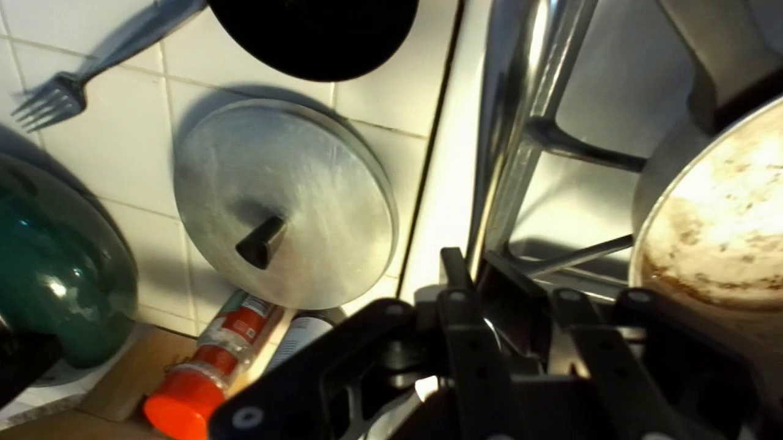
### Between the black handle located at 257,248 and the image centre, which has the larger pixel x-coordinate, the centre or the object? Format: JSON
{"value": "the centre"}

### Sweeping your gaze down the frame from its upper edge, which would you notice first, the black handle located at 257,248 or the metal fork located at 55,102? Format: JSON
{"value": "the metal fork"}

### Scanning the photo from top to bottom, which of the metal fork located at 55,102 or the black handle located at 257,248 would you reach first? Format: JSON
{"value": "the metal fork"}

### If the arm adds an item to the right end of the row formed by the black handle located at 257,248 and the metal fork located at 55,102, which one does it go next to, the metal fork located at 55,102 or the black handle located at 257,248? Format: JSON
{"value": "the black handle"}

